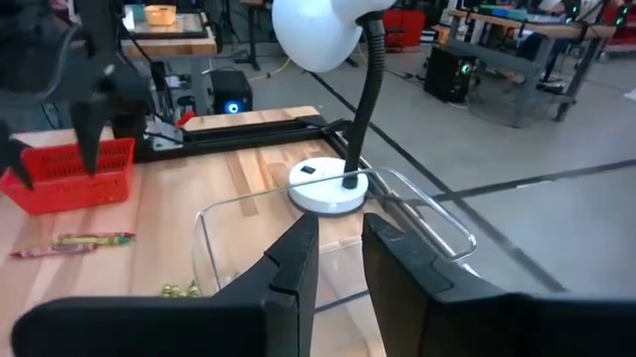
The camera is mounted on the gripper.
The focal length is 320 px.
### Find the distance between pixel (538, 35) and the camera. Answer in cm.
Approx. 281 centimetres

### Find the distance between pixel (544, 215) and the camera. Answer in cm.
Approx. 192 centimetres

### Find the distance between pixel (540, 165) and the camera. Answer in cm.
Approx. 243 centimetres

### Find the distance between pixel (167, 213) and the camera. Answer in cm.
Approx. 47 centimetres

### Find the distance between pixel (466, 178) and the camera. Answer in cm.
Approx. 223 centimetres

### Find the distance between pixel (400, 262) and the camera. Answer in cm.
Approx. 7 centimetres

